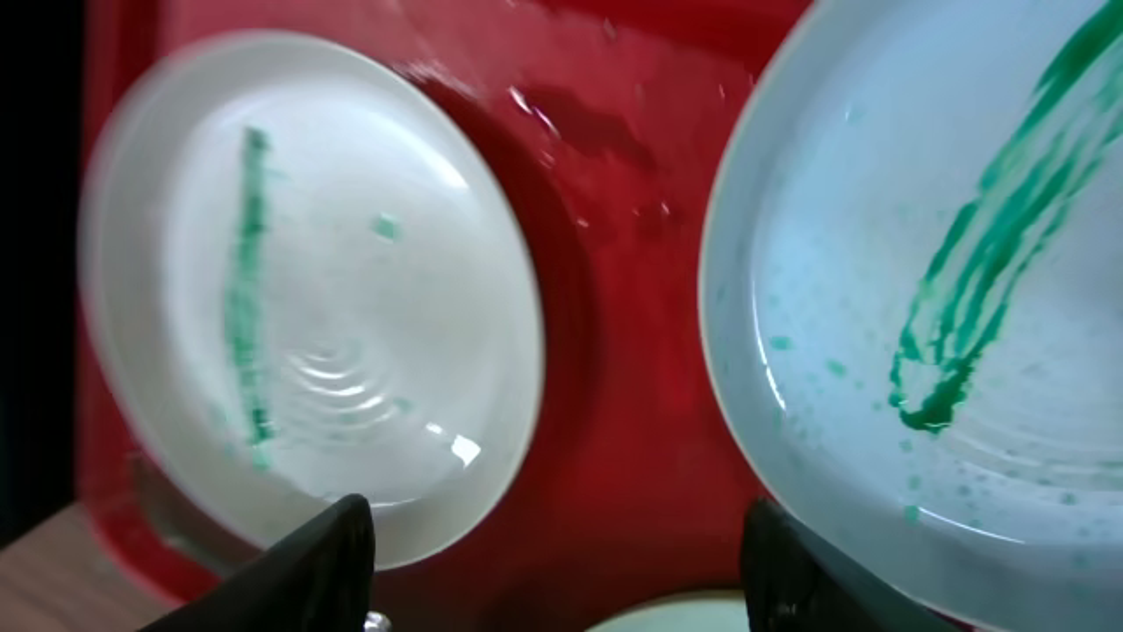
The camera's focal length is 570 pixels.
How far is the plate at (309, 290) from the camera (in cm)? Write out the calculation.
Real span ≈ 18.7 cm
Edges: (210, 40), (413, 560)
Span in pixels = √((413 − 210)² + (560 − 40)²) = 558 px
Depth = focal length × real span / span in pixels = 570 × 18.7 / 558 = 19.1 cm
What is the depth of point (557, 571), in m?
0.203
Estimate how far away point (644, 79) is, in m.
0.159
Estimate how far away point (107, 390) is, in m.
0.247
